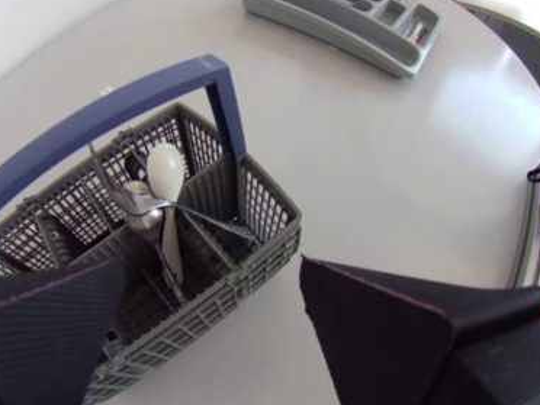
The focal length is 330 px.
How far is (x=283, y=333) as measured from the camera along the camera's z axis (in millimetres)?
295

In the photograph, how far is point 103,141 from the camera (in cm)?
38.9

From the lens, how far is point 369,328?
7.1 cm

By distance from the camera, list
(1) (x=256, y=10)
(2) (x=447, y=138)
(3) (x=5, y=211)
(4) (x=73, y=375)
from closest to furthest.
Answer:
(4) (x=73, y=375) → (3) (x=5, y=211) → (2) (x=447, y=138) → (1) (x=256, y=10)

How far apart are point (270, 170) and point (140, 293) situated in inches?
7.79

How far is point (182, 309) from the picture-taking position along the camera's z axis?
0.621ft

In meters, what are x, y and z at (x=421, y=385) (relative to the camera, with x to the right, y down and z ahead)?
(0.031, 0.035, 0.052)

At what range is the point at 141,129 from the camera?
0.254 meters

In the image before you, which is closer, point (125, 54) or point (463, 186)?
point (463, 186)

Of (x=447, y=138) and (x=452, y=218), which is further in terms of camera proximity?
(x=447, y=138)

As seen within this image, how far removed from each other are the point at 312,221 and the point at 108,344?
0.774 feet

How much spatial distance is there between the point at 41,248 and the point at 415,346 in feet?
0.943

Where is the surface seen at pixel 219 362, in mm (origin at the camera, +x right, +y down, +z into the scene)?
(-41, 148, 277)

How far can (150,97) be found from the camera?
14.0 cm

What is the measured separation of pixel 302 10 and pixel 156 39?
0.260m

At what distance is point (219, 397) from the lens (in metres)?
0.262

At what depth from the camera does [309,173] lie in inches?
15.01
